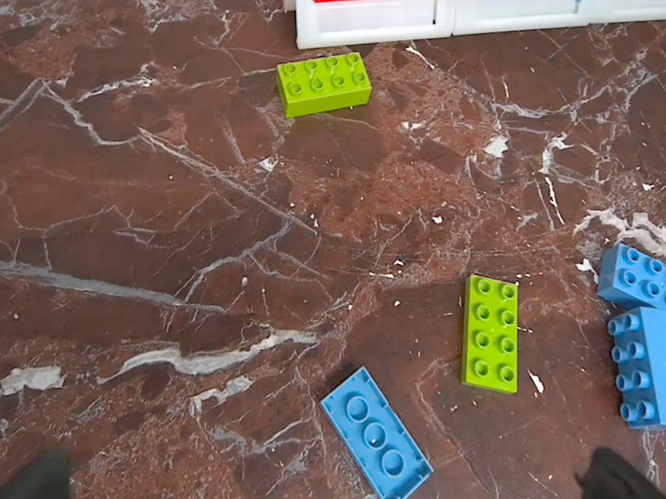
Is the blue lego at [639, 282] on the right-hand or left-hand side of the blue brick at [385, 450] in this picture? right
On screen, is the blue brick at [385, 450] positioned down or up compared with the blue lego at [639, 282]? down
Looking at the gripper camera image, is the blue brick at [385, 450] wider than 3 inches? no
